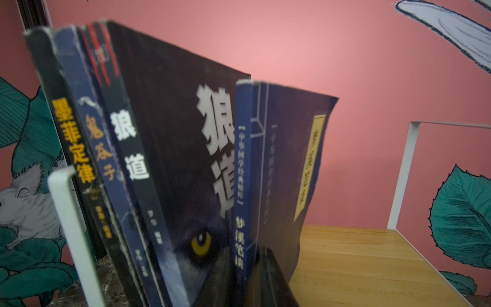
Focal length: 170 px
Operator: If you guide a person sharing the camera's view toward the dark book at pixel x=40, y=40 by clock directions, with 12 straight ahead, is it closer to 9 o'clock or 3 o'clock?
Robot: 9 o'clock
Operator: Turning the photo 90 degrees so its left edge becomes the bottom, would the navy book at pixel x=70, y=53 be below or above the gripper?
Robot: Below
